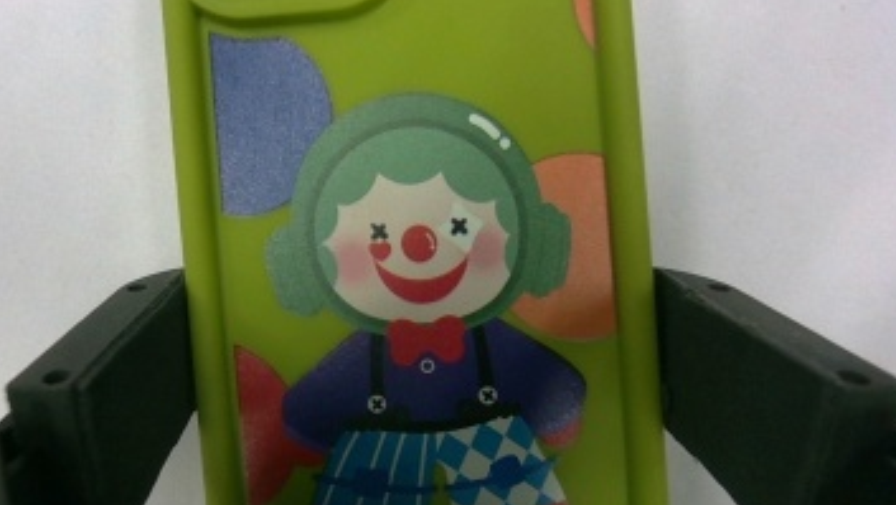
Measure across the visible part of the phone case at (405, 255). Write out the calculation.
True size ≈ 6.9 cm
Edges: (186, 270), (645, 239)
Size in the image = sqrt((645 - 186)^2 + (270 - 239)^2) = 460 px
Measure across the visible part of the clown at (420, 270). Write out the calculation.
True size ≈ 6.1 cm
Edges: (404, 95), (442, 491)
Size in the image = sqrt((442 - 404)^2 + (491 - 95)^2) = 398 px
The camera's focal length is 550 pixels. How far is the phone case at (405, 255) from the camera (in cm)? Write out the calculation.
Depth = focal length * true size / size in the image = 550 * 6.9 / 460 = 8.2 cm
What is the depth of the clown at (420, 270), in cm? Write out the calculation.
Depth = focal length * true size / size in the image = 550 * 6.1 / 398 = 8.4 cm
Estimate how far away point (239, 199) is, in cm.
8.5
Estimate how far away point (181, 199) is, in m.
0.08
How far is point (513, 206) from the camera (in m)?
0.08
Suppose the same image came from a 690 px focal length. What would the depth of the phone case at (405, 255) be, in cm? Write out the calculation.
Depth = focal length * true size / size in the image = 690 * 6.9 / 460 = 10.3 cm
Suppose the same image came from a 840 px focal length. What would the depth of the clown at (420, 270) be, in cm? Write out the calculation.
Depth = focal length * true size / size in the image = 840 * 6.1 / 398 = 12.9 cm
